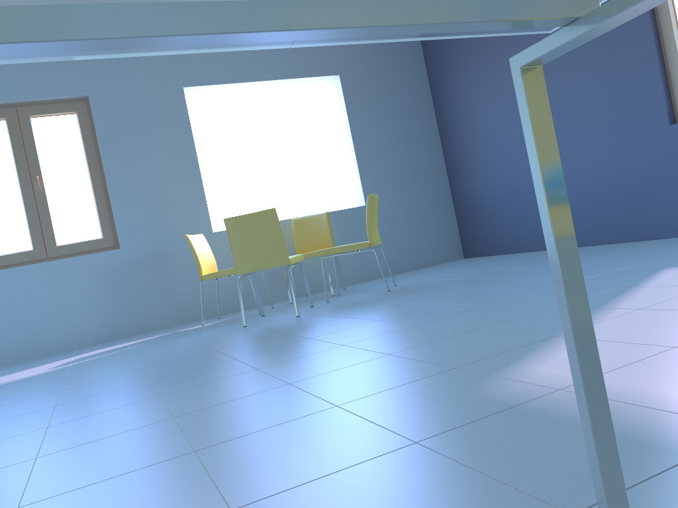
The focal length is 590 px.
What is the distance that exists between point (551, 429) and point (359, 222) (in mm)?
4595

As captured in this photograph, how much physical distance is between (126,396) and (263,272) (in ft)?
8.39

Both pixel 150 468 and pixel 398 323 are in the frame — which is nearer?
pixel 150 468

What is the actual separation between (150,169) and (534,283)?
3288mm

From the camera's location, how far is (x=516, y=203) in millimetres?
5125

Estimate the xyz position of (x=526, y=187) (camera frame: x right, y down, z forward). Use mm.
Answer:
(1587, -563, 4964)

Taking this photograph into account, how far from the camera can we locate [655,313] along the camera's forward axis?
1.76 meters

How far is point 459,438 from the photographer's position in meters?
1.07

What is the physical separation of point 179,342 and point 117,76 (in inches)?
97.9

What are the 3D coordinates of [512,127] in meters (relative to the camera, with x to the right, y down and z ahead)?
(1.47, -1.07, 4.99)

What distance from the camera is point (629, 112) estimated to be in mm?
3936

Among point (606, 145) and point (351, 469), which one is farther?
point (606, 145)

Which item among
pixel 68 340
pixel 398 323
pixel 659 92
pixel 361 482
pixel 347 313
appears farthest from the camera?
pixel 68 340

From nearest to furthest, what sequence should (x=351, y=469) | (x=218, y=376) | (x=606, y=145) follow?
(x=351, y=469) < (x=218, y=376) < (x=606, y=145)

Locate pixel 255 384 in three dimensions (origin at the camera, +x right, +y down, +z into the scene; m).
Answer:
(-0.27, 0.42, 1.89)

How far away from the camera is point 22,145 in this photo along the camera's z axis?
15.0 feet

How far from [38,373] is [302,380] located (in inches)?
92.9

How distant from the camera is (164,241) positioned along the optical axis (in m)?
4.87

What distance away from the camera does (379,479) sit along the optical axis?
0.95 meters

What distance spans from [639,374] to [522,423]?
0.32 metres

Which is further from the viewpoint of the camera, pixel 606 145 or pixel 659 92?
pixel 606 145

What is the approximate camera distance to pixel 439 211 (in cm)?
591

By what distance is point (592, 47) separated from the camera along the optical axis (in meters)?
4.10
